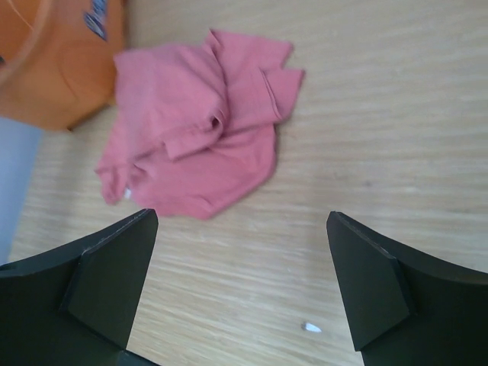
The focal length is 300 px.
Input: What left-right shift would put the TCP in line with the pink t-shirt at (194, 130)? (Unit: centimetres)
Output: 6.1 centimetres left
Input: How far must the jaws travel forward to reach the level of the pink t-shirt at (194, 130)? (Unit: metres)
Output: 0.209 metres
